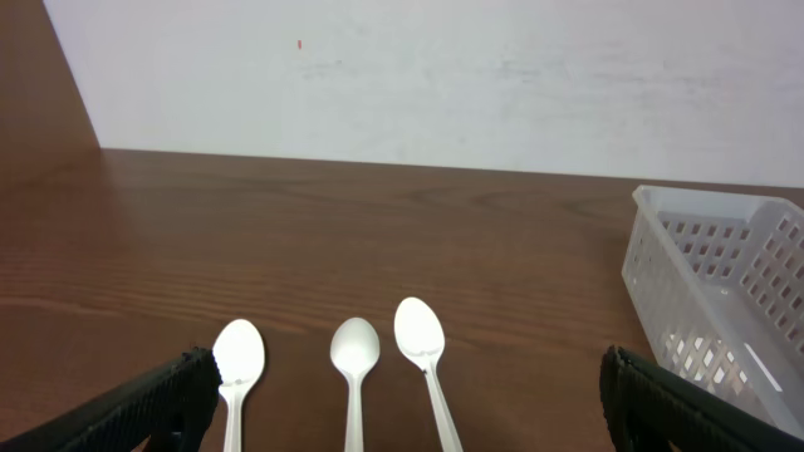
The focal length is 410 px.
- To push the white basket at column 712, row 269 aside, should the gripper travel along the left or right part of the frame?
- Right
- Would pulling the white basket at column 712, row 269 to the left bring it closer to the centre of the photo?
- Yes
